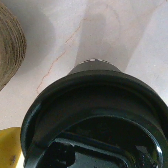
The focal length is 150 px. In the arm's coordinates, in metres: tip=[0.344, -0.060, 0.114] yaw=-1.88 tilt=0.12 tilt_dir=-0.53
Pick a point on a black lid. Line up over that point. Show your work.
Black lid: pixel (98, 116)
Spot straight below the gripper: (95, 135)
Error right in the image ≈ 0.001 m
Error up in the image ≈ 0.028 m
Image right, in the arm's axes = (cos(yaw), sin(yaw)) = (cos(-1.88), sin(-1.88)) = (-0.304, -0.953)
Image up, in the arm's axes = (-sin(yaw), cos(yaw)) = (0.953, -0.304)
Move = error right * image right + error up * image up = 0.001 * (-0.304, -0.953) + 0.028 * (0.953, -0.304) = (0.026, -0.009) m
New position = tip + move = (0.344, -0.060) + (0.026, -0.009) = (0.370, -0.069) m
Length of the move = sqrt(0.026^2 + (-0.009)^2) = 0.028 m
Already lined up (within 0.02 m)? 0.028 >= 0.02, so no
